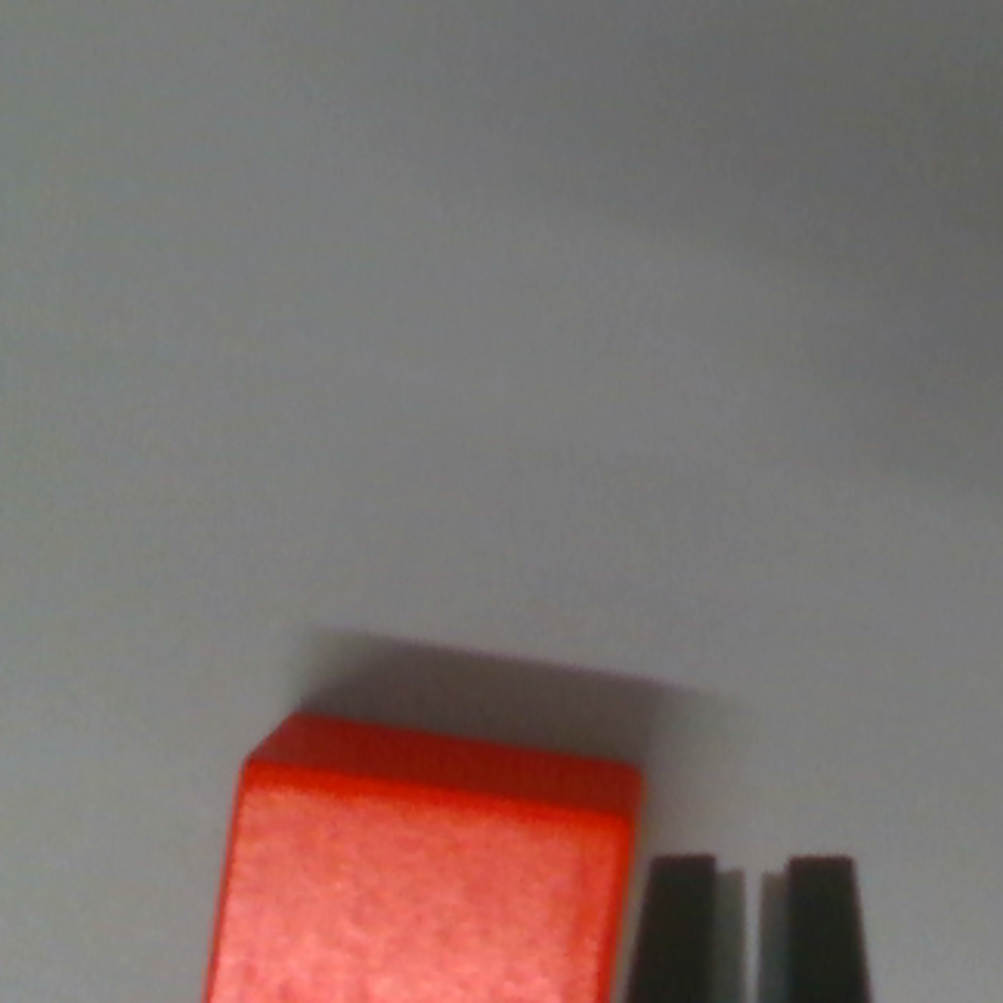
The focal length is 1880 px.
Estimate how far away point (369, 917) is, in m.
0.21
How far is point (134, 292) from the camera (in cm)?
22.9
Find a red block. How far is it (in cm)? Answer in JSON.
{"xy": [407, 865], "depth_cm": 20.9}
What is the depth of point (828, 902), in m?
0.14
